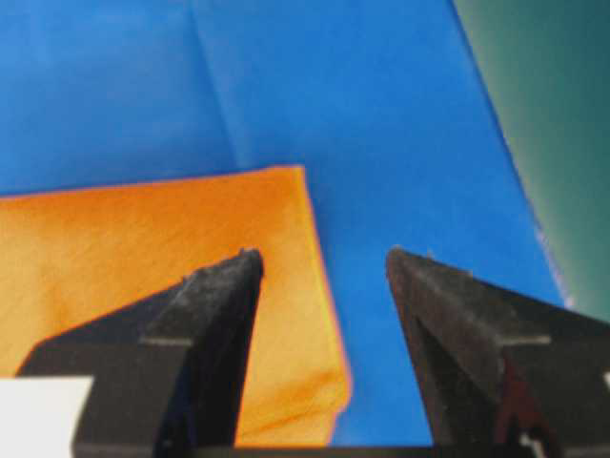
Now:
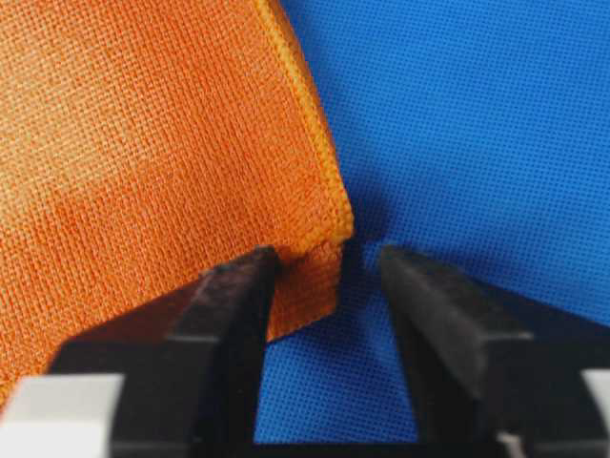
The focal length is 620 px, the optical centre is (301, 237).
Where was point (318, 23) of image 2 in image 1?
[334, 296]
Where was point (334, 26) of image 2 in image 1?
[342, 300]
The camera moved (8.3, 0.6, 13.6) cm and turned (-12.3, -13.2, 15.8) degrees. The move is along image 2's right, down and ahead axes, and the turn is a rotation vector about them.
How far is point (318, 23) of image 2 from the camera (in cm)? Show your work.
Match in image 1: (334, 296)
Lens distortion: small
Corrected for the turn = (334, 296) rotated by (12.3, 13.2, -15.8) degrees = (478, 131)
Shift in x = 478 − 318 = 160 px
Pixels from centre = 478 − 301 = 177 px
Depth = (focal length × move right − pixels from centre × move ahead) / shift = (620 × 8.3 − 177 × 13.6) / 160 = (5146 − 2407.2) / 160 = 2738.8 / 160 = 17.1 cm
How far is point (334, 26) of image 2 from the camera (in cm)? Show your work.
Match in image 1: (342, 300)
Lens distortion: small
Corrected for the turn = (342, 300) rotated by (12.3, 13.2, -15.8) degrees = (487, 133)
Shift in x = 487 − 334 = 153 px
Pixels from centre = 487 − 301 = 186 px
Depth = (focal length × move right − pixels from centre × move ahead) / shift = (620 × 8.3 − 186 × 13.6) / 153 = (5146 − 2529.6) / 153 = 2616.4 / 153 = 17.1 cm
